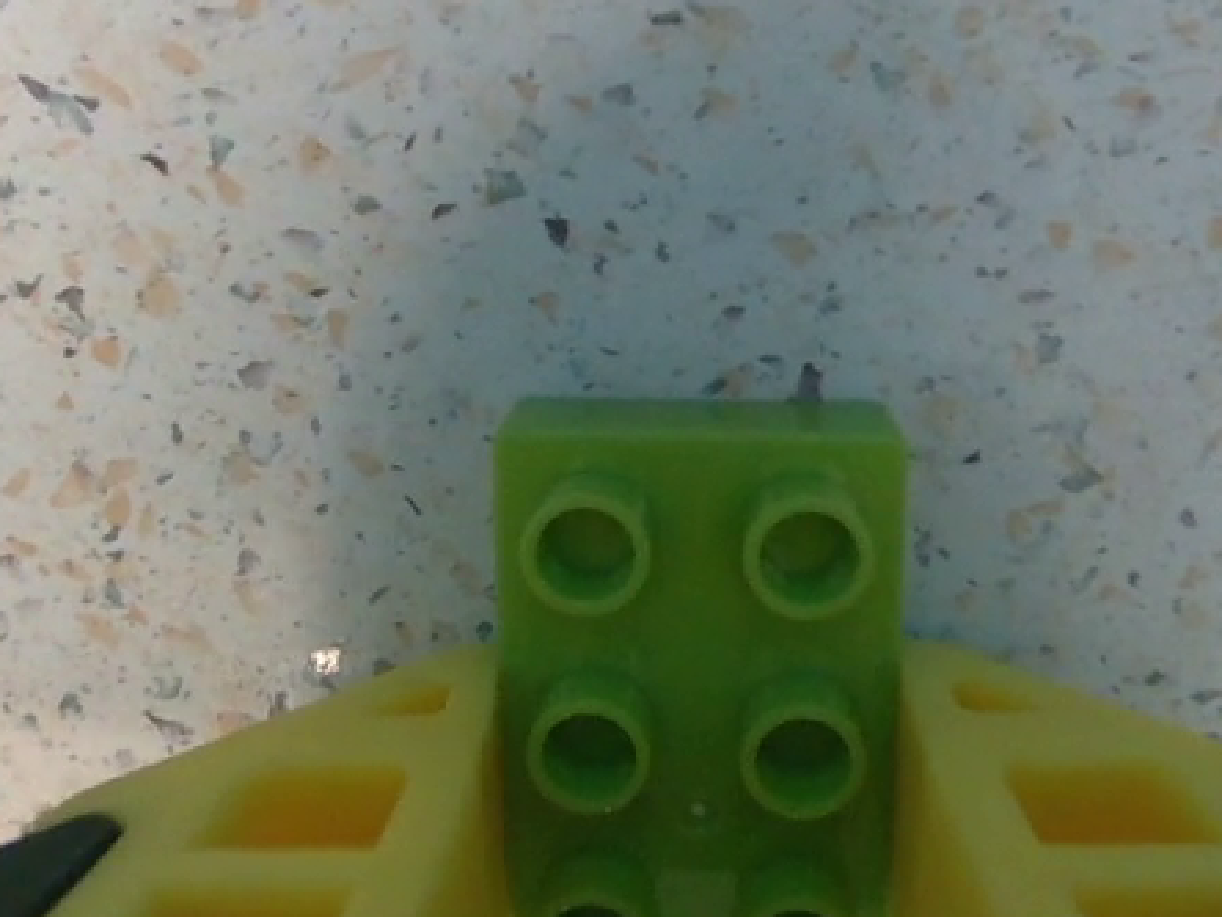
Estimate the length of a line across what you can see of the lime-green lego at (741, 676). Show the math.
True span ≈ 3.0 cm
Opposite edges: (499, 676), (895, 676)
Span in the image = 895 - 499 = 396 px
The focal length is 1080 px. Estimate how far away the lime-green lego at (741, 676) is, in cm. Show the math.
Depth = focal length · true span / span in the image = 1080 · 3.0 / 396 = 8.2 cm
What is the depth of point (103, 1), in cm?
8.6
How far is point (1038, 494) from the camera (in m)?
0.090
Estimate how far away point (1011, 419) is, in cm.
8.9
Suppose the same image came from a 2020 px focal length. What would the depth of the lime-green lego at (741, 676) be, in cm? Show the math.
Depth = focal length · true span / span in the image = 2020 · 3.0 / 396 = 15.3 cm
